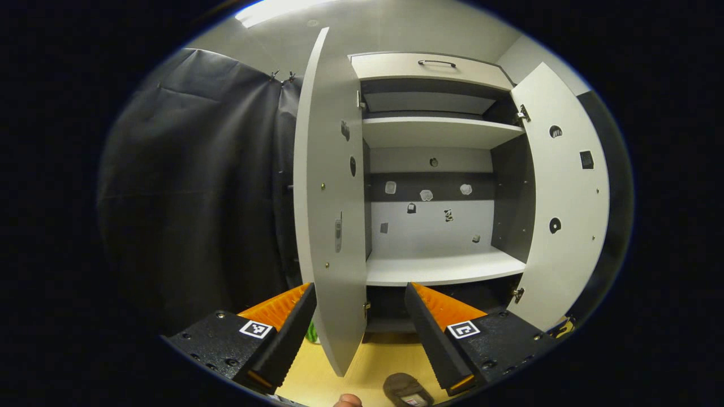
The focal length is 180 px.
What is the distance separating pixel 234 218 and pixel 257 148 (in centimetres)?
33.2

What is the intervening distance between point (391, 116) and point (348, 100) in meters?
0.389

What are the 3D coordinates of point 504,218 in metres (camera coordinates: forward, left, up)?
(0.480, -0.494, -0.049)

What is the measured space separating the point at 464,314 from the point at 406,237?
56.7 centimetres

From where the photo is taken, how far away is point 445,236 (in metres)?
0.610

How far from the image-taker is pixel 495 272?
34.5 cm

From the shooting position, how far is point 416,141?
1.750 feet

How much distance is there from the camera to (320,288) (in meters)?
0.168

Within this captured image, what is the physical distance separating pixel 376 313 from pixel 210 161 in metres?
0.771

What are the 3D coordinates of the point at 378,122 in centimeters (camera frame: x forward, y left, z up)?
(39.5, -4.0, 22.8)

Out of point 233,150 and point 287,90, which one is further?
point 287,90

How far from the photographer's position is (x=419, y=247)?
628 mm

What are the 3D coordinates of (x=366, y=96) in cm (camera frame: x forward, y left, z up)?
(47.6, -1.5, 39.1)

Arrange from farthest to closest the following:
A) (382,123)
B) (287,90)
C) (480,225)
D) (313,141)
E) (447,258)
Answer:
(287,90), (480,225), (447,258), (382,123), (313,141)

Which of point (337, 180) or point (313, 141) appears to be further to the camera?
point (337, 180)

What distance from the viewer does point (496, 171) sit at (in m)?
0.527

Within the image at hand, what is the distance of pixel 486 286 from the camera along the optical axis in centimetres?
52.8

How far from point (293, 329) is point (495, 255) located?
62.0 centimetres

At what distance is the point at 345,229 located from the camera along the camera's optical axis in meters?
0.262

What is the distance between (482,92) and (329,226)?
23.61 inches

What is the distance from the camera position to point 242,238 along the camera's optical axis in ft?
1.758

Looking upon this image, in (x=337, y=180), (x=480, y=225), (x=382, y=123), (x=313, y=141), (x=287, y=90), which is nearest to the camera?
(x=313, y=141)

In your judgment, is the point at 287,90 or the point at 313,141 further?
the point at 287,90
